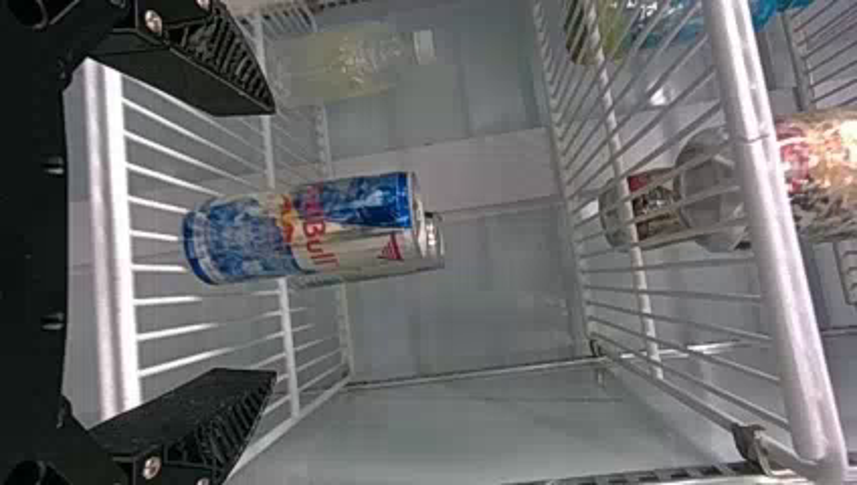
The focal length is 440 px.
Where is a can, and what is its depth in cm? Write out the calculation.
Position in the image: (314, 229)
Edge pixels: (297, 187), (309, 273)
Apparent size = √((309 - 297)² + (273 - 187)²) = 87 px
Actual size ≈ 4.9 cm
Distance from the camera = focal length × actual size / apparent size = 440 × 4.9 / 87 = 24.8 cm
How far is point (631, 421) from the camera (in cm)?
28.3
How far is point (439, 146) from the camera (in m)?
0.535
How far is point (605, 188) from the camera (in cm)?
35.8
